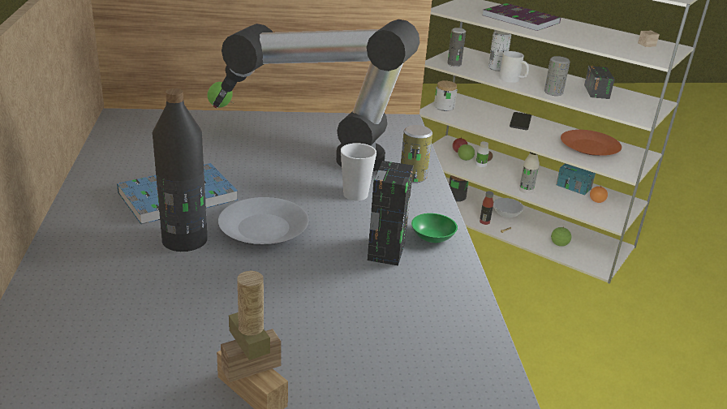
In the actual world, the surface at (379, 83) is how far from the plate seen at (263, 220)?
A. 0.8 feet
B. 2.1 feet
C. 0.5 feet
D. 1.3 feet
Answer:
D
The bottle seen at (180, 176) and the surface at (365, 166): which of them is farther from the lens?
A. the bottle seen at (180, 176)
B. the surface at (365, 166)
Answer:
B
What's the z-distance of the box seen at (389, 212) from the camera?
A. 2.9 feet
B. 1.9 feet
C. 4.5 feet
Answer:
C
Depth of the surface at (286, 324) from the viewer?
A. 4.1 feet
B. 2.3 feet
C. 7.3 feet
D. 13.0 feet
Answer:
A
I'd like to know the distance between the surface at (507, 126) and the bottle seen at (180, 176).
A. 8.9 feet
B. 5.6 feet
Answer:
B
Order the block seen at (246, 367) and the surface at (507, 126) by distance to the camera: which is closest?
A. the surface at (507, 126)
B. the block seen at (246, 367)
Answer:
B
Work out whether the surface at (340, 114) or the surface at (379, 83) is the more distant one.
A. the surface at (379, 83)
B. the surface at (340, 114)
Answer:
B
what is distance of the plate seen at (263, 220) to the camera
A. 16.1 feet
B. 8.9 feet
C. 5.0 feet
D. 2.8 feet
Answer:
C
